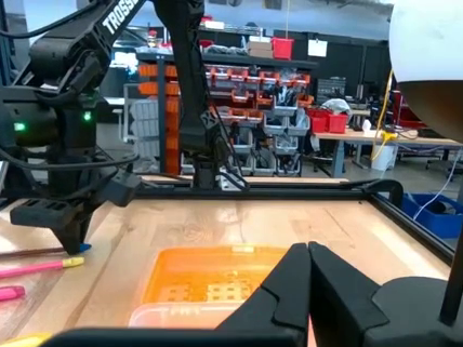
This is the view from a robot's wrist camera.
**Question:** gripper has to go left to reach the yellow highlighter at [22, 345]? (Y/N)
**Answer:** Y.

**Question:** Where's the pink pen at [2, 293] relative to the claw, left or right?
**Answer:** Left.

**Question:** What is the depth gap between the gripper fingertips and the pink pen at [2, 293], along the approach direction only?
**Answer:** 0.221 meters.

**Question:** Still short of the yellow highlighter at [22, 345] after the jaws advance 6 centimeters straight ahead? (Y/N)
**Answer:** Y.

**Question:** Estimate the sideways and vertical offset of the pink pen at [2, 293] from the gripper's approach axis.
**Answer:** Left by 0.307 meters and down by 0.177 meters.

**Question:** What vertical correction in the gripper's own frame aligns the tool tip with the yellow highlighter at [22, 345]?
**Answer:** Down by 0.179 meters.

